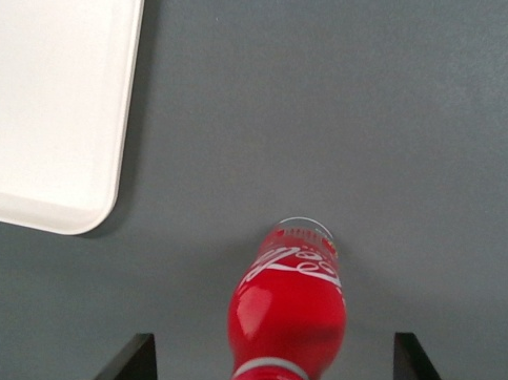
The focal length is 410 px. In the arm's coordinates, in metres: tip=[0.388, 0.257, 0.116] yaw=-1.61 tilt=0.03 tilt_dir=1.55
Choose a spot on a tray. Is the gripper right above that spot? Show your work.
Tray: pixel (46, 20)
Spot straight below the gripper: (271, 340)
Offset right in the image ~ -0.157 m
Offset up in the image ~ 0.161 m
Image right, in the arm's axes = (cos(yaw), sin(yaw)) = (cos(-1.61), sin(-1.61)) = (-0.039, -0.999)
Image up, in the arm's axes = (-sin(yaw), cos(yaw)) = (0.999, -0.039)
Move = offset right * image right + offset up * image up = -0.157 * (-0.039, -0.999) + 0.161 * (0.999, -0.039) = (0.167, 0.151) m
Target = tip + move = (0.388, 0.257) + (0.167, 0.151) = (0.555, 0.408) m
Distance to move = sqrt(0.167**2 + 0.151**2) = 0.225 m
Lined up (within 0.02 m)? 0.225 >= 0.02, so no
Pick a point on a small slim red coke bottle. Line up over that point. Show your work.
Small slim red coke bottle: pixel (287, 305)
Spot straight below the gripper: (271, 340)
Offset right in the image ~ 0.006 m
Offset up in the image ~ 0.013 m
Image right, in the arm's axes = (cos(yaw), sin(yaw)) = (cos(-1.61), sin(-1.61)) = (-0.039, -0.999)
Image up, in the arm's axes = (-sin(yaw), cos(yaw)) = (0.999, -0.039)
Move = offset right * image right + offset up * image up = 0.006 * (-0.039, -0.999) + 0.013 * (0.999, -0.039) = (0.013, -0.007) m
Target = tip + move = (0.388, 0.257) + (0.013, -0.007) = (0.401, 0.250) m
Distance to move = sqrt(0.013**2 + (-0.007)**2) = 0.015 m
Lined up before moving (within 0.02 m)? 0.015 < 0.02, so yes
